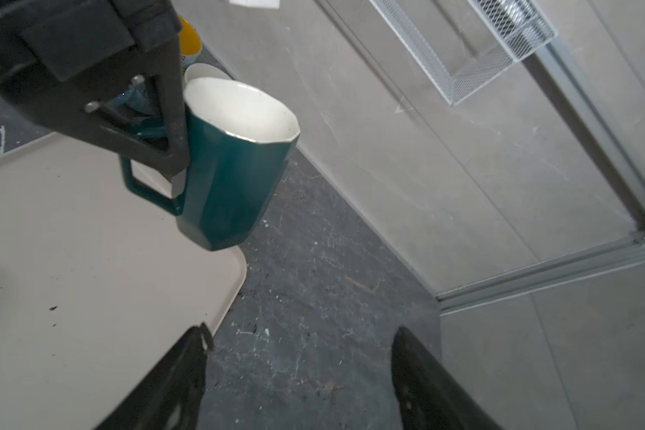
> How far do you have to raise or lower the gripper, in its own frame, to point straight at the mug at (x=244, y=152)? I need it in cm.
up: 2.4
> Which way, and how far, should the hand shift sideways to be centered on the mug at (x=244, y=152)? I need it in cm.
left: 3.2
